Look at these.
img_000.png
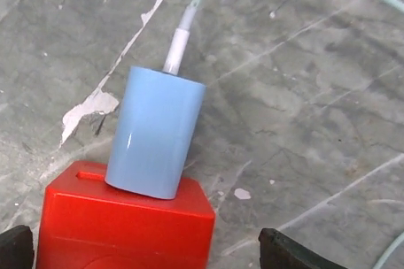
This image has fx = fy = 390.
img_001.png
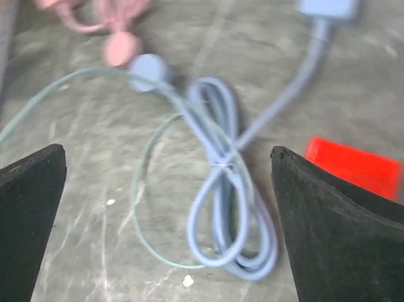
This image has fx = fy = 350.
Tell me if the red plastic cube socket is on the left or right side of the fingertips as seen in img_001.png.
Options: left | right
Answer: right
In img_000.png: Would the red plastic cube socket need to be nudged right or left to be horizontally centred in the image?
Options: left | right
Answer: right
